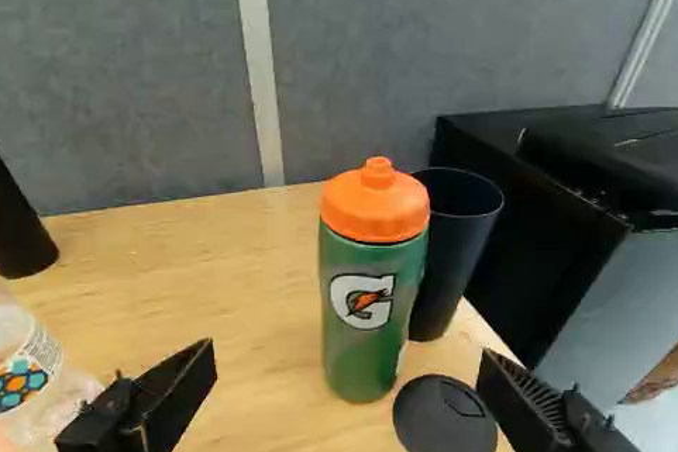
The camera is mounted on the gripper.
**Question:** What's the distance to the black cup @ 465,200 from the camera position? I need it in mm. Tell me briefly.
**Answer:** From the lens, the black cup @ 465,200 is about 322 millimetres away.

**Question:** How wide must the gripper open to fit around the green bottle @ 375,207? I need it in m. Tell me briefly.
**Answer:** The real width of the green bottle @ 375,207 is roughly 0.068 metres.

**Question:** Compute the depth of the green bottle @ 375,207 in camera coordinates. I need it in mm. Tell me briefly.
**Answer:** The green bottle @ 375,207 has a depth from the camera of 189 millimetres.

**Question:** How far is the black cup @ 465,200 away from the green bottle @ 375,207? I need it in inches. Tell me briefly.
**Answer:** As the crow flies, the black cup @ 465,200 to the green bottle @ 375,207 is 6.6 inches.

